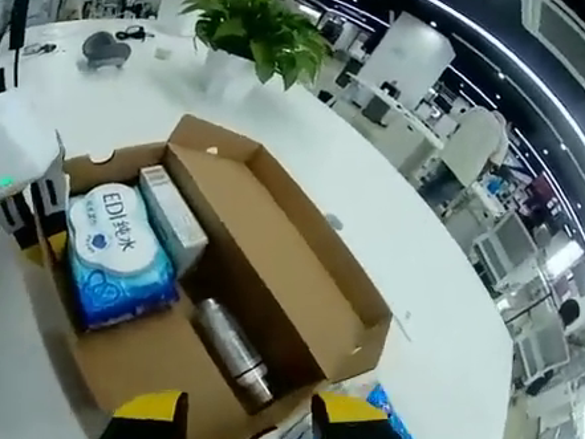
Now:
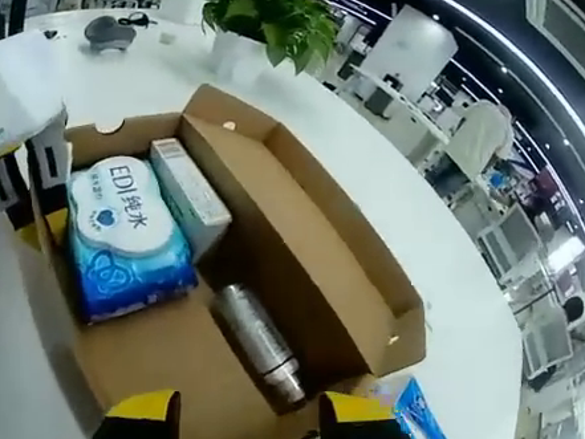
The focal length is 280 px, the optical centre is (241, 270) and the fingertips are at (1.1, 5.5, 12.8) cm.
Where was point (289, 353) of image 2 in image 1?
[258, 359]
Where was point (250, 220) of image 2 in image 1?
[224, 242]
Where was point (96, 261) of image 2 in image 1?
[91, 279]
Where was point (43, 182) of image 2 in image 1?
[45, 209]
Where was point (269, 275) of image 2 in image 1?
[242, 290]
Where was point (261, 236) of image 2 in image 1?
[233, 256]
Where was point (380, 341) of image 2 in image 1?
[341, 351]
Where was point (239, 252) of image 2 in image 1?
[216, 270]
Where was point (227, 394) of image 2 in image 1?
[206, 394]
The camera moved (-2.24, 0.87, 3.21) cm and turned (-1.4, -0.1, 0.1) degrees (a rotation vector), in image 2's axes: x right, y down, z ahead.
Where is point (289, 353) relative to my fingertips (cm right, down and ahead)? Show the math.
Match in image 1: (258, 359)
Lens distortion: small
Corrected for the turn = (258, 359) rotated by (1.4, 0.1, -0.1) degrees = (259, 352)
Parallax in x = 259 - 289 = -30 px
Pixels from centre = 259 - 241 = 18 px
Depth = (focal length · move right - pixels from centre · move ahead) / parallax = (280 · (-2.24) - 18 · 3.21) / (-30) = (-627.2 - 57.78) / (-30) = -684.98 / (-30) = 22.8 cm
Right of the camera ≈ 4.0 cm
Down from the camera ≈ 7.1 cm
Offset = (right, down, depth) - fingertips = (4.0, 7.1, 22.8) - (1.1, 5.5, 12.8) = (2.9, 1.6, 10.0) cm
Is that point where the fingertips would close? no
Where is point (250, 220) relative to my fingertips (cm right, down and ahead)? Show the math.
Match in image 1: (224, 242)
Lens distortion: small
Corrected for the turn = (224, 242) rotated by (1.4, 0.1, -0.1) degrees = (224, 235)
Parallax in x = 224 - 250 = -26 px
Pixels from centre = 224 - 241 = -17 px
Depth = (focal length · move right - pixels from centre · move ahead) / parallax = (280 · (-2.24) - (-17) · 3.21) / (-26) = (-627.2 - (-54.57)) / (-26) = -572.63 / (-26) = 22.0 cm
Right of the camera = (x - centre x) · depth / focal length = (250 - 241) · 22.0 / 280 = 0.7 cm
Down from the camera = (y - centre y) · depth / focal length = (220 - 270) · 22.0 / 280 = -3.9 cm
Offset = (right, down, depth) - fingertips = (0.7, -3.9, 22.0) - (1.1, 5.5, 12.8) = (-0.4, -9.4, 9.2) cm
Is that point where the fingertips would close? no
